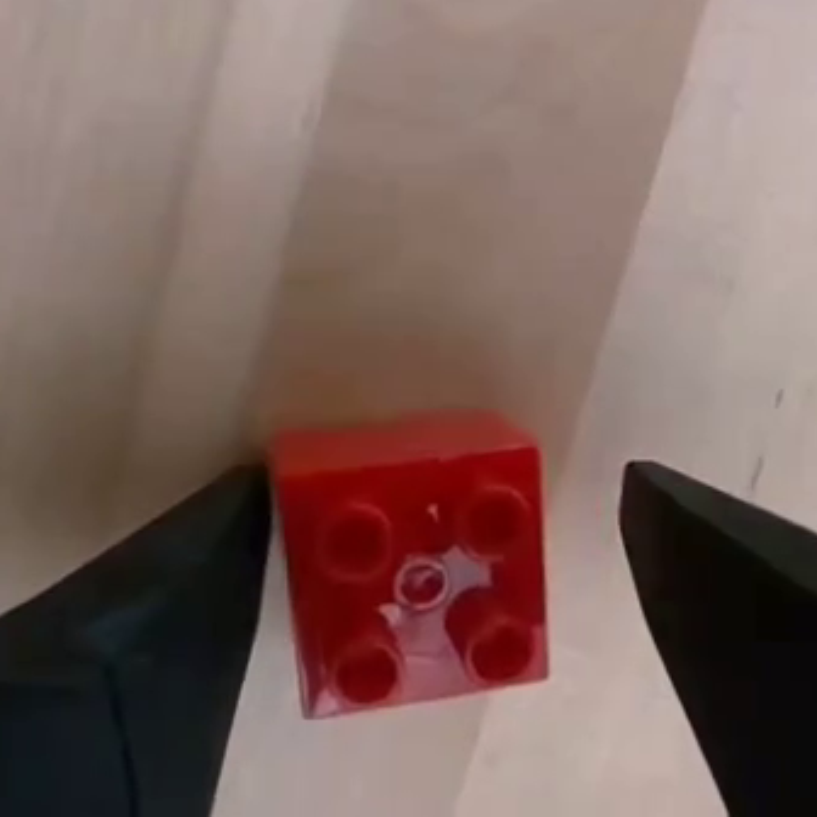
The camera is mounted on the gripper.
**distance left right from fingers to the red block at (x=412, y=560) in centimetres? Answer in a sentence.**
To line the gripper up with the red block at (x=412, y=560), it needs to move 0.4 centimetres to the left.

